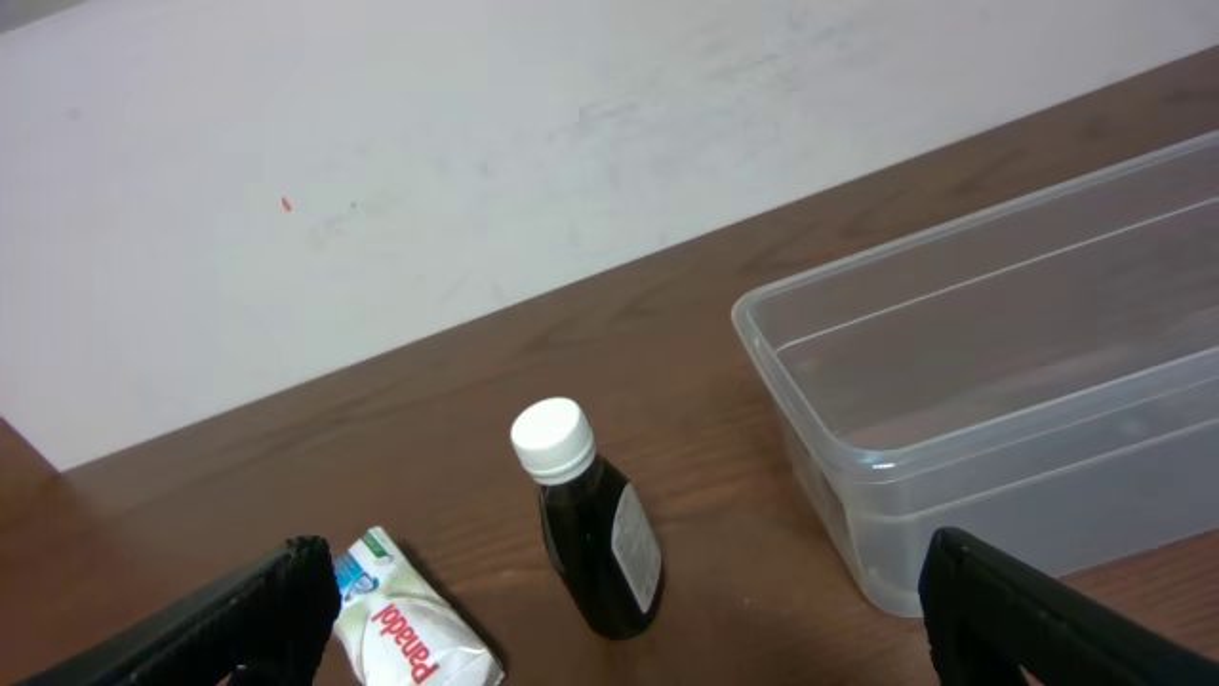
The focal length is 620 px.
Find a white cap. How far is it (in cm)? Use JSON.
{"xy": [553, 431], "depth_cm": 23.7}
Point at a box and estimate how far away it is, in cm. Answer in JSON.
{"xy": [987, 355], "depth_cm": 33.6}
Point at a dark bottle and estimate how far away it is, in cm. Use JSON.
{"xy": [602, 549], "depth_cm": 25.2}
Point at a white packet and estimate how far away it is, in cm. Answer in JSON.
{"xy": [412, 646], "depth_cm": 27.2}
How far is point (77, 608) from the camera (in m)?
0.43
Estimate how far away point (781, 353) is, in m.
0.32
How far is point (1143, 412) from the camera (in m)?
0.20
